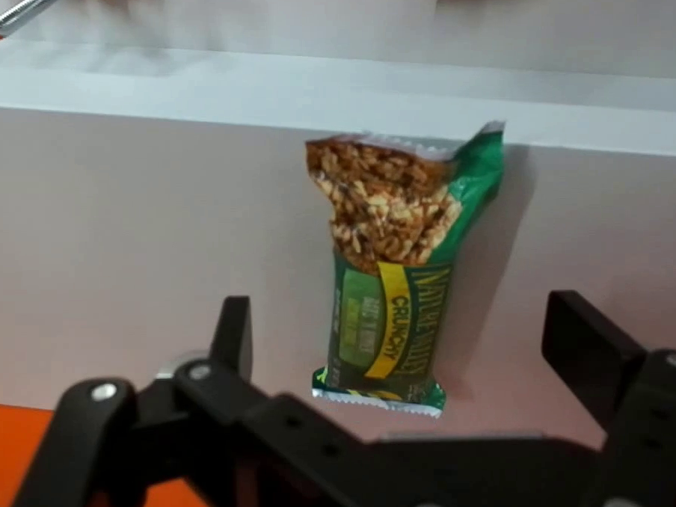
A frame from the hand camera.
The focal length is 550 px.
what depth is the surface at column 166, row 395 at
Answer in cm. 11.1 centimetres.
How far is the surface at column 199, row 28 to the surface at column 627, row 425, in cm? 67.3 centimetres.
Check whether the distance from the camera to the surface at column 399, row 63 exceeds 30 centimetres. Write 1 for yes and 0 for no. 1
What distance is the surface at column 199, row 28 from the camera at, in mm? 653 millimetres.
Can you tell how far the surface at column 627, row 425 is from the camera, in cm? 9.0 centimetres.
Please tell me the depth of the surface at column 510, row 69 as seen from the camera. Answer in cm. 67.5 centimetres.
